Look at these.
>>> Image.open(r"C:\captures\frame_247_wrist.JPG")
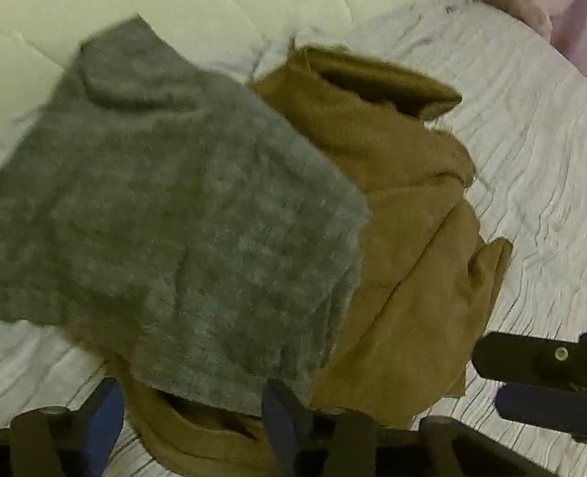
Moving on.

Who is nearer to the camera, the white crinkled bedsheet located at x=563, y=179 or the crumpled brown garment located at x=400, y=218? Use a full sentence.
In this photo, of the white crinkled bedsheet located at x=563, y=179 and the crumpled brown garment located at x=400, y=218, the one closer to the camera is the crumpled brown garment.
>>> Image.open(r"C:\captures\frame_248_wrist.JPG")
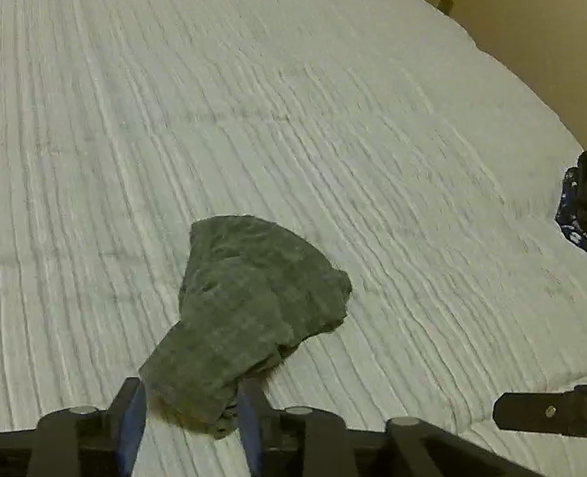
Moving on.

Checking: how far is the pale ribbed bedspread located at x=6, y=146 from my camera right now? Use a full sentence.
Seen from the camera, the pale ribbed bedspread located at x=6, y=146 lies at a depth of 24.9 inches.
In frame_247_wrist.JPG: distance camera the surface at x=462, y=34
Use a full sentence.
The picture puts the surface at x=462, y=34 at a depth of 36.9 inches.
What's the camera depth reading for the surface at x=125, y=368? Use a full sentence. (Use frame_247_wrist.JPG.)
In camera coordinates, the surface at x=125, y=368 has a depth of 11.5 inches.
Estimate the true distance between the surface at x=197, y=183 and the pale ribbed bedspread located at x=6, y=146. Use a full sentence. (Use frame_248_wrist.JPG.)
The distance of the surface at x=197, y=183 from the pale ribbed bedspread located at x=6, y=146 is about 11.8 inches.
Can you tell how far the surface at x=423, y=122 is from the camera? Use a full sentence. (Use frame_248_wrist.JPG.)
The camera is separated from the surface at x=423, y=122 by 35.7 inches.
